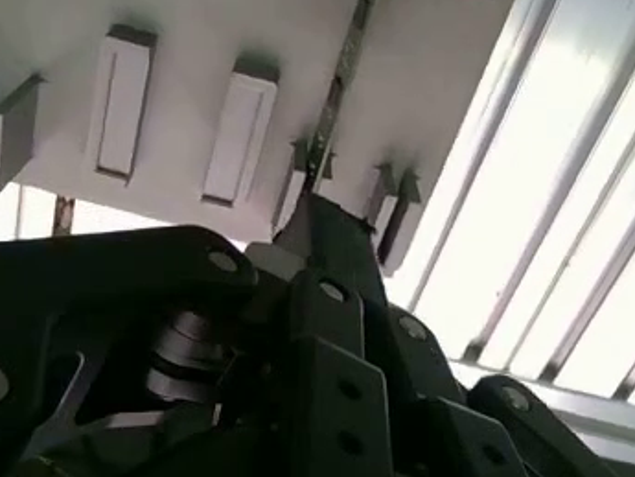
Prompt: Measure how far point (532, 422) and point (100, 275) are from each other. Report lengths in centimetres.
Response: ~7.3 cm

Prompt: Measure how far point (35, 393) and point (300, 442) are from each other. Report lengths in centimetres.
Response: ~2.9 cm

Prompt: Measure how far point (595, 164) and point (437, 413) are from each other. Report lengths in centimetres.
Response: ~23.0 cm

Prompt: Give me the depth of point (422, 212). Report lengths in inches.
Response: ~12.1 in

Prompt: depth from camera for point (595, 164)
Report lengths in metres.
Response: ~0.304 m

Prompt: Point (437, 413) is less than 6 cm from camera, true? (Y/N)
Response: N

